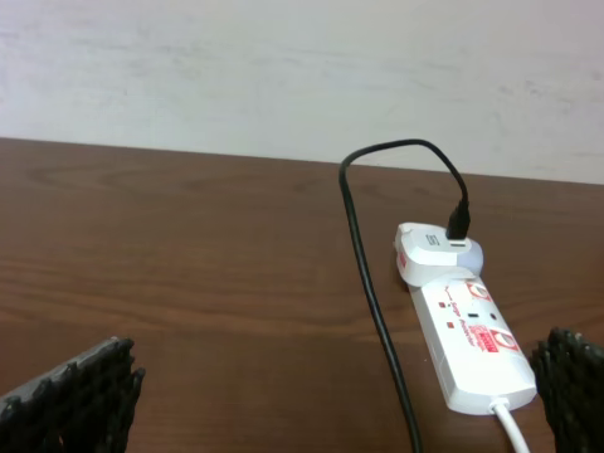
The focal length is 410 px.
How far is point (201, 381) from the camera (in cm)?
27.1
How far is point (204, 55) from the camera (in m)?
0.530
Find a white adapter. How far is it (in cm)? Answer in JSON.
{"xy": [483, 370], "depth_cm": 27.0}
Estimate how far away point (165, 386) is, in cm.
26.6
